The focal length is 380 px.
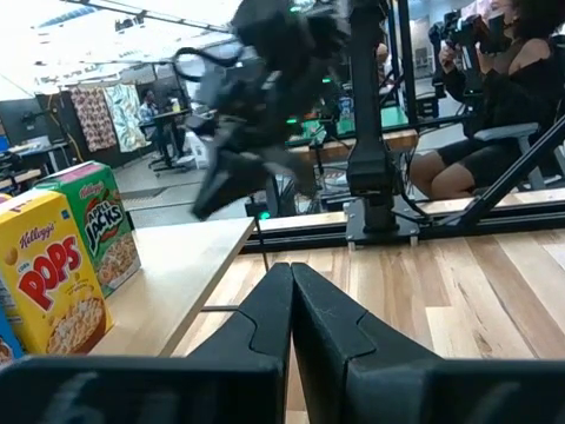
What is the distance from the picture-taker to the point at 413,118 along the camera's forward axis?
6.403 feet

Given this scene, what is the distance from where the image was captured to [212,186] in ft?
1.252

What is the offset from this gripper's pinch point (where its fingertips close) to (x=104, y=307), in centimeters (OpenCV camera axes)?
(-15.6, 6.2, 20.5)

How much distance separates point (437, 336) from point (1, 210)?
1.495ft

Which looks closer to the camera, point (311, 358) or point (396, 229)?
point (311, 358)

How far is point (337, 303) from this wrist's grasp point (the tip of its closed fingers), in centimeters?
3.2

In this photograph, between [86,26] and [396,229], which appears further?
[86,26]

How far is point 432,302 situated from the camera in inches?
20.63

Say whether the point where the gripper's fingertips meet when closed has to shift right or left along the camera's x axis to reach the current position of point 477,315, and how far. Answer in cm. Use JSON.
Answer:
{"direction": "right", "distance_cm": 23.7}

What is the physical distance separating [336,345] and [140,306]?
1.059 ft

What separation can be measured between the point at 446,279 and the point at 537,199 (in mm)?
312

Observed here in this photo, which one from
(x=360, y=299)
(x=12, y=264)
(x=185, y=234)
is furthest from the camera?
(x=360, y=299)

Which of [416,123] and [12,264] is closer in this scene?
[12,264]

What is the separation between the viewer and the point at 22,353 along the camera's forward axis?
23.6cm

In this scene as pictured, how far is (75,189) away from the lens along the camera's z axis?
1.086 ft

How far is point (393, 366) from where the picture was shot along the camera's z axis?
0.153ft

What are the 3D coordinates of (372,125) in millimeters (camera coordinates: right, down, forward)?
(148, -143, 643)

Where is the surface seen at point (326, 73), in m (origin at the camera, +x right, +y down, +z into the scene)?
(0.045, -0.144, 0.402)

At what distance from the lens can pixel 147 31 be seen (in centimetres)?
475.4

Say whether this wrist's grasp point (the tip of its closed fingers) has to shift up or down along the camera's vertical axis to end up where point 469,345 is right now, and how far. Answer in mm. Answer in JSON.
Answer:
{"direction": "down", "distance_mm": 130}

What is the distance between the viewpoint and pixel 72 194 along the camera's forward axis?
328mm

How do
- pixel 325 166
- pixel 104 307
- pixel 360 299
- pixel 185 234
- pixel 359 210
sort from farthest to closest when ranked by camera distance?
pixel 325 166, pixel 359 210, pixel 360 299, pixel 185 234, pixel 104 307

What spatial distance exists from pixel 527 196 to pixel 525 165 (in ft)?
0.538

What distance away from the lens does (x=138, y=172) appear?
5024 millimetres

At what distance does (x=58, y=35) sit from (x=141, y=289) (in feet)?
17.082

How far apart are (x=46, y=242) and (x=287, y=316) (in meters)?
0.258

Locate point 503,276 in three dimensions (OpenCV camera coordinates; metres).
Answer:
(0.310, 0.090, 0.552)
